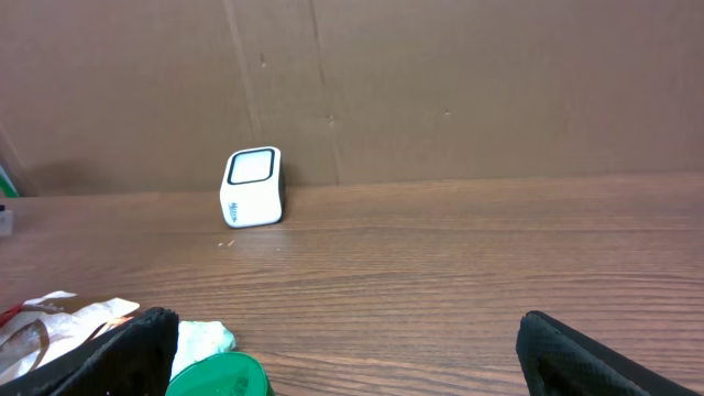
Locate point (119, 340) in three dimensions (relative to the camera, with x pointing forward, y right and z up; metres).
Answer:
(0.073, -0.048, -0.030)

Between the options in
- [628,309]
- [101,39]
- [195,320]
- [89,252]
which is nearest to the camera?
[628,309]

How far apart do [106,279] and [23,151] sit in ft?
2.10

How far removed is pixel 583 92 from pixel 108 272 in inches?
28.11

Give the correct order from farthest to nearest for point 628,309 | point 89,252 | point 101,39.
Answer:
point 101,39, point 89,252, point 628,309

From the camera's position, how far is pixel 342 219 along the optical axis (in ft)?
1.76

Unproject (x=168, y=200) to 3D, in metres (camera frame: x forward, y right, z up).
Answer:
(0.692, -0.351, -0.008)

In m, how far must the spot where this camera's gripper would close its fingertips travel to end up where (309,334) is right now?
0.26

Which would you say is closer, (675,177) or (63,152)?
(675,177)

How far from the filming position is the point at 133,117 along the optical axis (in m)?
0.71

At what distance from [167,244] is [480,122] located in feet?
1.69

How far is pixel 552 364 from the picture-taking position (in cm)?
7.9

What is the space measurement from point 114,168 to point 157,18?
14.22 inches

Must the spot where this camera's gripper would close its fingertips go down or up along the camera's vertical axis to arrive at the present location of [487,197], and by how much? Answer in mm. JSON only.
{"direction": "up", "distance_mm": 33}

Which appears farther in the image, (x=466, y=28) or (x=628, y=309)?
(x=466, y=28)

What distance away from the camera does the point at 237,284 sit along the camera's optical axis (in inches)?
16.70

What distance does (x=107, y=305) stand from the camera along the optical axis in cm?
38.2

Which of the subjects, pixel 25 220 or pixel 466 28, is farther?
pixel 25 220

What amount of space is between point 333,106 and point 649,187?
0.48 meters

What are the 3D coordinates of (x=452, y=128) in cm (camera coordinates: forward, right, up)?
(57.0, 16.5, 10.9)

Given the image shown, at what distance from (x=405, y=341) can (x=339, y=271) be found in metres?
0.13

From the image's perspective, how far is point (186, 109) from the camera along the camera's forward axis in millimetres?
667

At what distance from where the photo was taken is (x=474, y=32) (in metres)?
0.51

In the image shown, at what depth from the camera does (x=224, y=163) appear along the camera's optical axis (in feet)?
2.29

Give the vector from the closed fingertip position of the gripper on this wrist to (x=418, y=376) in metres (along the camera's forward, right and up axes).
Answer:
(0.189, 0.056, -0.109)

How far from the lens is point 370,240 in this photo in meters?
0.47

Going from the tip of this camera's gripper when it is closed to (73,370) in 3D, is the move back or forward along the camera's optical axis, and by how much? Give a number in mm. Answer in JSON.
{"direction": "back", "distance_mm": 33}
